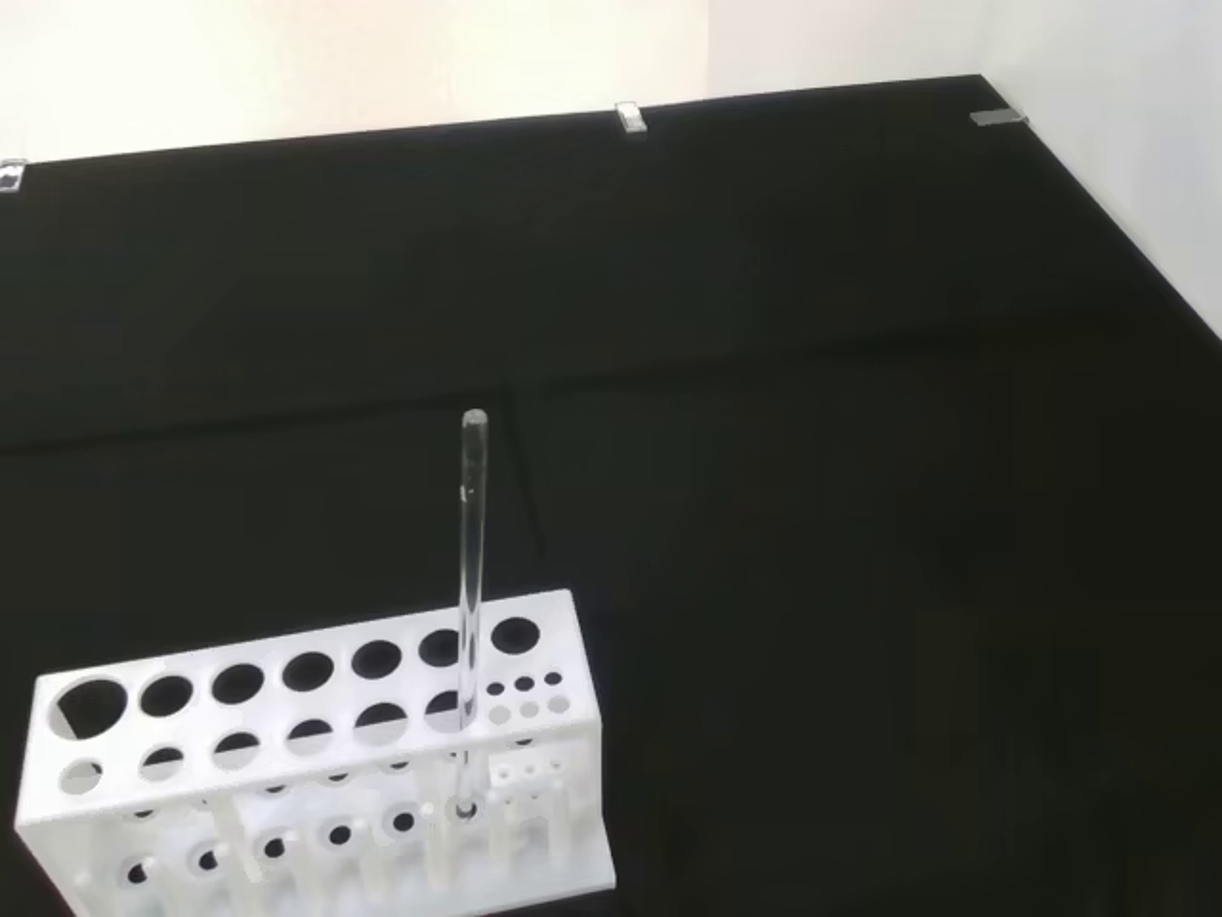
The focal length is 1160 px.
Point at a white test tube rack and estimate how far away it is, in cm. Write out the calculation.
Position in the image: (308, 767)
Opposite edges: (21, 837), (600, 735)
Span in the image = √((600 - 21)² + (837 - 735)²) = 588 px
True span ≈ 22.7 cm
Distance from the camera = focal length · true span / span in the image = 1160 · 22.7 / 588 = 44.8 cm
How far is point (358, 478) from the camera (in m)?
0.705
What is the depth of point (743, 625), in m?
0.630
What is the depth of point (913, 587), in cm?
65.2
